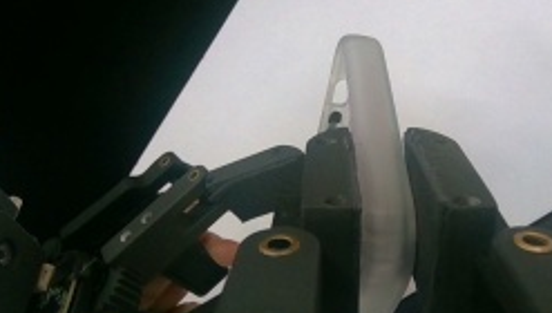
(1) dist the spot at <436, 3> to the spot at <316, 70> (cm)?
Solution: 10.2 centimetres
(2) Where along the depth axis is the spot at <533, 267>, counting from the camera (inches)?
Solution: 2.5 inches
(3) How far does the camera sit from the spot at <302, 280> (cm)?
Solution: 6.4 centimetres
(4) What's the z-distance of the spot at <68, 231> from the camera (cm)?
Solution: 19.6 centimetres
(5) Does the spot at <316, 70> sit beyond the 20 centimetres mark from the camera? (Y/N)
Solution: Y
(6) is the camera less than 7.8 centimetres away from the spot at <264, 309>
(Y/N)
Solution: Y
